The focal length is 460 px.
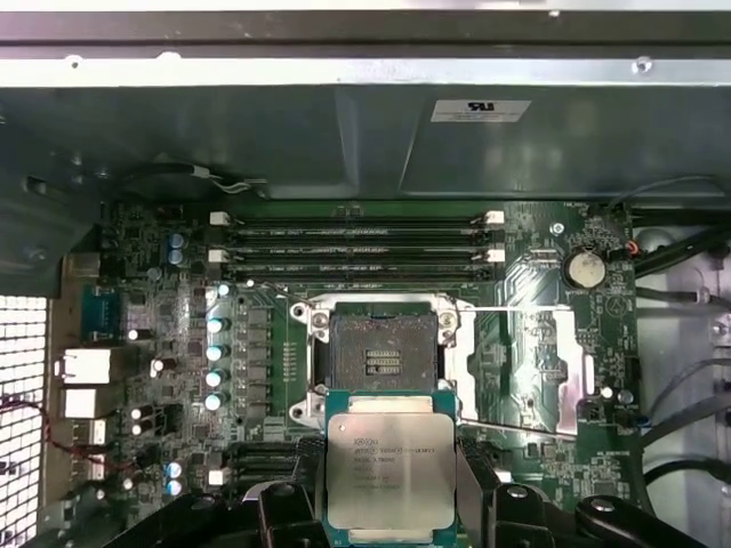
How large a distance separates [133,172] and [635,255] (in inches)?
10.02

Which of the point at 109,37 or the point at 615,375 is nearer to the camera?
the point at 109,37

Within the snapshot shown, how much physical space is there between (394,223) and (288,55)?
151 millimetres

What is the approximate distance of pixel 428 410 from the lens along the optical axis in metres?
0.154

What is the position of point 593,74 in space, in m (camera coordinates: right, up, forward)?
(0.056, 0.049, 0.108)

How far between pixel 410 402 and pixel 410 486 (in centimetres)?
2.7

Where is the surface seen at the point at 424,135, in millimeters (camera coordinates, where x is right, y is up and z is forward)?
(23, 53, 169)

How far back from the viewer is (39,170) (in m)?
0.170

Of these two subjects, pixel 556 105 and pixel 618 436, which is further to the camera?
pixel 618 436

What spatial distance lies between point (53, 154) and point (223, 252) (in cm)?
8.8

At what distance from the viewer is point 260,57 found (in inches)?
4.28

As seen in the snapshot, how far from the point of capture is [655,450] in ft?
0.854

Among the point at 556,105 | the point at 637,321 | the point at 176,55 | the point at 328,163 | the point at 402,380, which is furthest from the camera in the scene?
the point at 637,321

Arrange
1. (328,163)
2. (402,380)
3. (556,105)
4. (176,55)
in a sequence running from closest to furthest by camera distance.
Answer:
(176,55) → (556,105) → (328,163) → (402,380)

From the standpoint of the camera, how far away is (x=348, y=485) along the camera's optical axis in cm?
15.2

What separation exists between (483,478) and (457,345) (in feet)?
0.410

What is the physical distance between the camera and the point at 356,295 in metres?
0.252

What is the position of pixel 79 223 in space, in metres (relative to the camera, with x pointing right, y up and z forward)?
(-0.127, 0.025, 0.200)

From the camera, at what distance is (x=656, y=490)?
0.258 m

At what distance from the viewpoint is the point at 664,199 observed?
0.258m

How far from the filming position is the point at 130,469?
24.2 centimetres

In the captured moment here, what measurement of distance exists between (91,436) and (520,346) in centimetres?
23.3

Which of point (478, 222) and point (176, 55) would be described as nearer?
point (176, 55)
